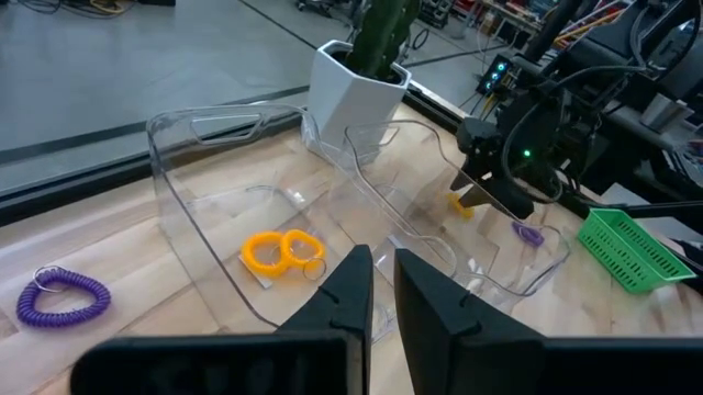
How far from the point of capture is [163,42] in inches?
85.24

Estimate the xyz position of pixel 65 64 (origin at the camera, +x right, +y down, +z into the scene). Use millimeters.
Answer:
(-1445, -683, 1758)

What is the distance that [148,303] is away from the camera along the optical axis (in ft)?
0.869

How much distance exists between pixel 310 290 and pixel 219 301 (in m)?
0.076

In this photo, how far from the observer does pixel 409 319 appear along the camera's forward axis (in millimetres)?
87

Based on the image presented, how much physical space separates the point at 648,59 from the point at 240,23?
2.804m

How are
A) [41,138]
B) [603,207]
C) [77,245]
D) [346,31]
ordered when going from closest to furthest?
[77,245], [603,207], [41,138], [346,31]

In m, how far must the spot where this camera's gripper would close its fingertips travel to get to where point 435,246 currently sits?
0.309

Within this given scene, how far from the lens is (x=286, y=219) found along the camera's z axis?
14.23 inches

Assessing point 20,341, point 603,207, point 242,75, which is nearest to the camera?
point 20,341

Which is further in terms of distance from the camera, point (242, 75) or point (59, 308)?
point (242, 75)

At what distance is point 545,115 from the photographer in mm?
391

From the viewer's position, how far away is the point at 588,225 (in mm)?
521

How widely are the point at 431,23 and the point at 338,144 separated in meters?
3.690

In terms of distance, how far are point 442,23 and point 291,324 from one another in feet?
13.528

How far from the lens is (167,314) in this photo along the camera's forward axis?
0.264m

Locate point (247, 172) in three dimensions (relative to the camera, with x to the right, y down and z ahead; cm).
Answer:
(-11.7, -3.1, 39.0)

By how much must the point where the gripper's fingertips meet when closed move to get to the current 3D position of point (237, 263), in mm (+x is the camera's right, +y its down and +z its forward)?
(-112, 36, 202)

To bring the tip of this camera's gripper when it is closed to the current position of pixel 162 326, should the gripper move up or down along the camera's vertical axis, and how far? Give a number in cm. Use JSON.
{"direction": "down", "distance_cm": 7.3}

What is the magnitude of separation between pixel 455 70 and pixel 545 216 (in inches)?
116.96

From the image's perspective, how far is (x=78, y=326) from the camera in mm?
240

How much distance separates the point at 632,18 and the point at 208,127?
0.485 m

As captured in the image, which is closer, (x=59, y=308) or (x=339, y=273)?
(x=339, y=273)

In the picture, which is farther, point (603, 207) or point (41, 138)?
point (41, 138)

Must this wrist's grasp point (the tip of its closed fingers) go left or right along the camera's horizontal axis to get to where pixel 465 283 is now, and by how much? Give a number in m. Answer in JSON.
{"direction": "right", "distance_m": 0.108}

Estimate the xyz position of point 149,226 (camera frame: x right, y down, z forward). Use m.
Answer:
(-0.178, 0.023, 0.308)

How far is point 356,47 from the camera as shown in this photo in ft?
1.509
